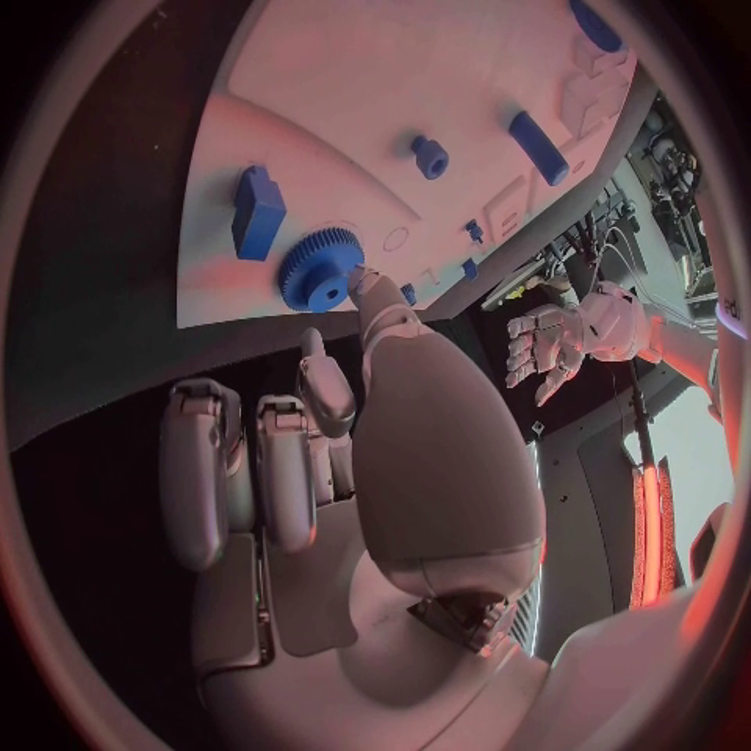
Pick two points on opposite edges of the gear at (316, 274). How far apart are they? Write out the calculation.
Actual size ≈ 5.3 cm
Endpoints: (298, 310), (339, 229)
Apparent size = sqrt((339 - 298)^2 + (310 - 229)^2) = 91 px
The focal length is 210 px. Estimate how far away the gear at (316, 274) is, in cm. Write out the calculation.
Distance from the camera = focal length * actual size / apparent size = 210 * 5.3 / 91 = 12.2 cm
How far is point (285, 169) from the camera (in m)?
0.069
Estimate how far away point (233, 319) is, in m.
0.137
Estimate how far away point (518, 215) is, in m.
0.199
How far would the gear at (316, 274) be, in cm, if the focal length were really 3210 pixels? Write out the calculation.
Distance from the camera = focal length * actual size / apparent size = 3210 * 5.3 / 91 = 187.0 cm
